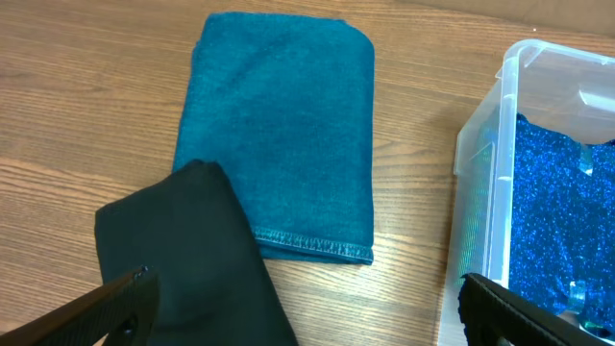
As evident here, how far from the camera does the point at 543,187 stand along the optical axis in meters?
0.331

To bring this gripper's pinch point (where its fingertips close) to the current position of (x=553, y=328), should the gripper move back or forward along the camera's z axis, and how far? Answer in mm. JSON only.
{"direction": "back", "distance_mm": 33}

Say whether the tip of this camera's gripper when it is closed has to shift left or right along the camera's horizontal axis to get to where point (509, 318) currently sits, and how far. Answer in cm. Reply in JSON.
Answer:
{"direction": "right", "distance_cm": 4.8}

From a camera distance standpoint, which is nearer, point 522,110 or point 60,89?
point 522,110

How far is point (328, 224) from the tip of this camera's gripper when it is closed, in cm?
21.0

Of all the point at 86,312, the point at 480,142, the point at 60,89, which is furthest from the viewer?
the point at 60,89

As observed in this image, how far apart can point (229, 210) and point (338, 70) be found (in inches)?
7.95

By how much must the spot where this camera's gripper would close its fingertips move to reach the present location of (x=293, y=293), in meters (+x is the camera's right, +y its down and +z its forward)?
(-0.015, 0.093, 0.235)

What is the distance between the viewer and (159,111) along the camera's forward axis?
40.6cm

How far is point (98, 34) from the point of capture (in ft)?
1.475

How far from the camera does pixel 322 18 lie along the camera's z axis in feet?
1.230

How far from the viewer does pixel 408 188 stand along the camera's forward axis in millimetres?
378

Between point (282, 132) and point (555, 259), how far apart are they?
0.314 metres

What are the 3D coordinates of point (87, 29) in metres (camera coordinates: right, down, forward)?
(-0.324, -0.212, 0.452)

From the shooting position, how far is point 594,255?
1.058ft

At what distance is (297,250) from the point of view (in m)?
0.307

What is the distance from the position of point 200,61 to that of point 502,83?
0.321 metres

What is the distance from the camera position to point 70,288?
32.4cm

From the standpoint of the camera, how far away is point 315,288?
33.3 cm

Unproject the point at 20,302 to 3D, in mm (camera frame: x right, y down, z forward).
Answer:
(-295, 132, 317)

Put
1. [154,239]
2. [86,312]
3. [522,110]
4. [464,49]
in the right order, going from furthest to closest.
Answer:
1. [464,49]
2. [522,110]
3. [154,239]
4. [86,312]

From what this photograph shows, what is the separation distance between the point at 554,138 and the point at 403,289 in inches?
9.34

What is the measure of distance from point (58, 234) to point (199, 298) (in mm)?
201

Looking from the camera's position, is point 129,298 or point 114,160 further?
point 114,160

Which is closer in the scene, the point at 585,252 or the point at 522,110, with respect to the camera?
the point at 585,252

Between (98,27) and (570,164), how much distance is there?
0.644 meters

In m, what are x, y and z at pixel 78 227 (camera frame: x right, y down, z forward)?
(-0.259, 0.060, 0.347)
